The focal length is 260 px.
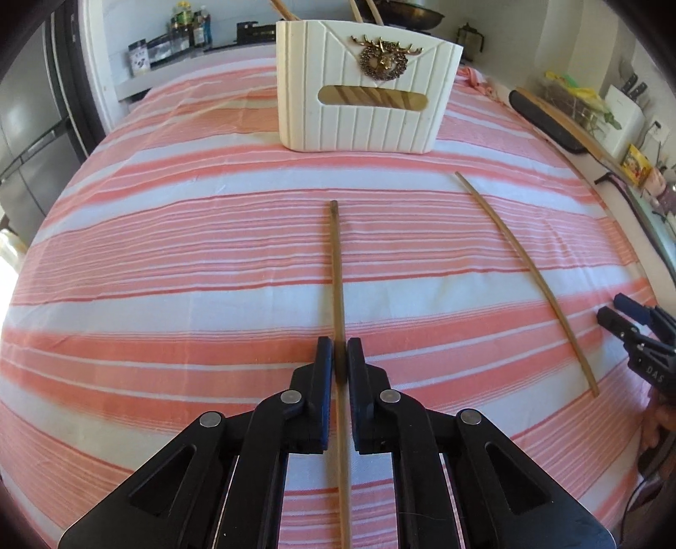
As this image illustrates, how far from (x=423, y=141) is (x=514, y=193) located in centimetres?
11.2

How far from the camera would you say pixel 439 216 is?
18.3 centimetres

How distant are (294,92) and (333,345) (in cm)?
19.0

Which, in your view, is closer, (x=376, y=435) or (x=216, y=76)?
(x=376, y=435)

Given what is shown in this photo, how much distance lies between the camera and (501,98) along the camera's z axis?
1.460ft

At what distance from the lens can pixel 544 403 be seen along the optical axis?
10.9 cm

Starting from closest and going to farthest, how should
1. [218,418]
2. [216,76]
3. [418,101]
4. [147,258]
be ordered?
1. [218,418]
2. [147,258]
3. [418,101]
4. [216,76]

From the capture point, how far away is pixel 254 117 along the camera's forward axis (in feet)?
0.836

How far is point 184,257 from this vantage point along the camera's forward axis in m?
0.148

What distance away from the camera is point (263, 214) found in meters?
0.171

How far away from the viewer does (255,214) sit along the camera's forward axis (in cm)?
17.0

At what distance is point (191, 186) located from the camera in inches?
7.23

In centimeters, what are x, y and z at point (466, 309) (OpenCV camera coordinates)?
(7.8, 1.8, 14.2)

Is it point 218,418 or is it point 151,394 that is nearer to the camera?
point 218,418

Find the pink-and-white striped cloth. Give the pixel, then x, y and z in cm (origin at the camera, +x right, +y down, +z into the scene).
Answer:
(168, 253), at (-11.2, -1.8, 14.9)

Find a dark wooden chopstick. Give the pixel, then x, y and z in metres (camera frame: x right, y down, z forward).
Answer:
(336,270), at (0.001, -0.005, 0.151)

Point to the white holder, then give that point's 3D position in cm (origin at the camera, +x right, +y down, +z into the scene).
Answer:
(367,110), at (2.7, -14.4, 18.7)

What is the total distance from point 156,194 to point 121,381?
15.6cm

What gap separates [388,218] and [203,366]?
0.149m

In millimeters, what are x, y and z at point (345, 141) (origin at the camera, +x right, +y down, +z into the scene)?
(9, -124, 212)
